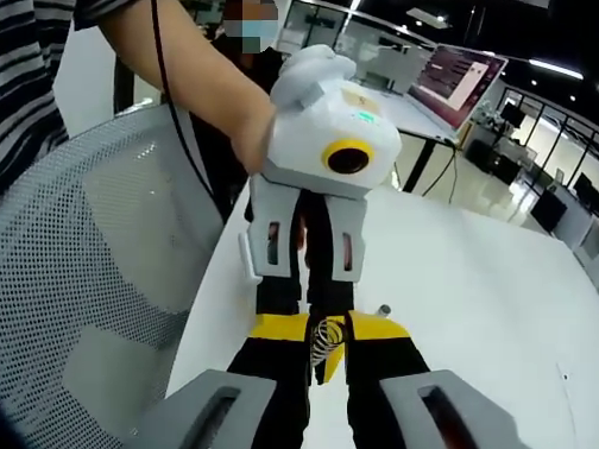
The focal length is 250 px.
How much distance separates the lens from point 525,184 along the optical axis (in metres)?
3.46

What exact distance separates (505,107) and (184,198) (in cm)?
521.3

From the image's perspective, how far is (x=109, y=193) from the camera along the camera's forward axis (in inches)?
6.64

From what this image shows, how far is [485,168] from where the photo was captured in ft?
12.41

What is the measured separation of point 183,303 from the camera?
0.835 feet

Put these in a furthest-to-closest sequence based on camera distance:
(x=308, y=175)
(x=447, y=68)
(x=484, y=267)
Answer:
(x=447, y=68), (x=484, y=267), (x=308, y=175)

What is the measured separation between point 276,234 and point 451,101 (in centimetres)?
59.1

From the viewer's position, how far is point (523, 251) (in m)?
0.47

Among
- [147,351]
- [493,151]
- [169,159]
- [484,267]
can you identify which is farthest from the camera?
[493,151]

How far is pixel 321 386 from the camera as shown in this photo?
0.20 meters

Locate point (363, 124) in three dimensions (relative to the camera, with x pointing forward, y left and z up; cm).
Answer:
(12.4, -3.4, 5.4)

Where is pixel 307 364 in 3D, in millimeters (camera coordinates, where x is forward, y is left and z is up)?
(76, -2, -48)

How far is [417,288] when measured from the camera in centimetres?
32.2

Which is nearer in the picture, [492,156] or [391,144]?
[391,144]

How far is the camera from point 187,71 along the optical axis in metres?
0.19

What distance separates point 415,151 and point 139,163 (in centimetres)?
358.4

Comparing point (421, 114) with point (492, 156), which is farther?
point (492, 156)

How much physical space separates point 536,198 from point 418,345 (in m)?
5.21

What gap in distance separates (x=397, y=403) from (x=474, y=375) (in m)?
0.29

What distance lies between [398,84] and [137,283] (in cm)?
570.3

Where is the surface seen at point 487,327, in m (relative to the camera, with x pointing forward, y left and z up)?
(0.278, -0.277, -0.163)

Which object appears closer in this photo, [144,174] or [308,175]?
[308,175]

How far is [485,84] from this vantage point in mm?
381
